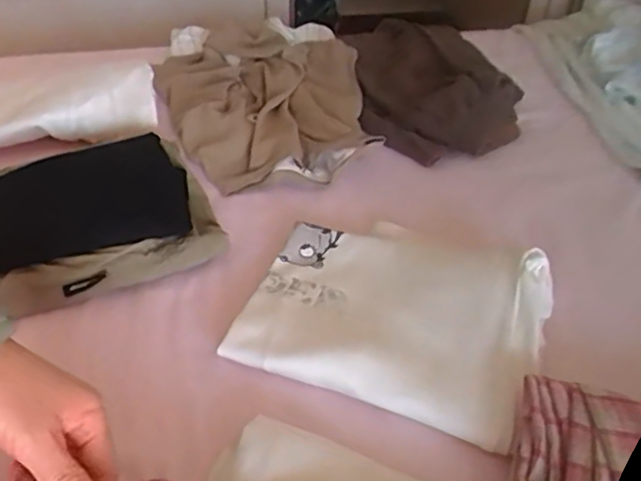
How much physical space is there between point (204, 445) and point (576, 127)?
0.585 meters

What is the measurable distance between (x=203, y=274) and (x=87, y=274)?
9.6 cm

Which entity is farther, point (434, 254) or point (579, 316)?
point (579, 316)

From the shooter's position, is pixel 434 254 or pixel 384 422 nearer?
pixel 384 422

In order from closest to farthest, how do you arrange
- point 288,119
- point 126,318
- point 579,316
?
point 126,318
point 579,316
point 288,119

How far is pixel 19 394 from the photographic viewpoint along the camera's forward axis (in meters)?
0.336

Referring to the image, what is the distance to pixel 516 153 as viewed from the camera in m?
0.734

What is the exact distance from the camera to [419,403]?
454mm

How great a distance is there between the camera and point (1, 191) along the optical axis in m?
0.587

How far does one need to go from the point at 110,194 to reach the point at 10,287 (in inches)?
5.40

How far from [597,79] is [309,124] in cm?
43.5

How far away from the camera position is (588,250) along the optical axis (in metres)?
0.655

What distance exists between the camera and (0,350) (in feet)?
1.127

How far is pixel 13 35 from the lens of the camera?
1200mm

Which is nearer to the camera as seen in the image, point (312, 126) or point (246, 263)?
point (246, 263)

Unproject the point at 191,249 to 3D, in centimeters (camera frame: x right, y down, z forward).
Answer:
(-11.4, 0.8, 55.6)

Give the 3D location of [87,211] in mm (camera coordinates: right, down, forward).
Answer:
(-222, -28, 604)

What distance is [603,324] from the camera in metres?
0.643

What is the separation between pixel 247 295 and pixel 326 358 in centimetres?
10.6

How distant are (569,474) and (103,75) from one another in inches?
24.50

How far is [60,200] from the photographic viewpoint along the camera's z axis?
601 mm

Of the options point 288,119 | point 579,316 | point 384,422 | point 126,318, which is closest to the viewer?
point 384,422

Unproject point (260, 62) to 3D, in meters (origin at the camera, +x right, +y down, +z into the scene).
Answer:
(-0.078, -0.233, 0.827)
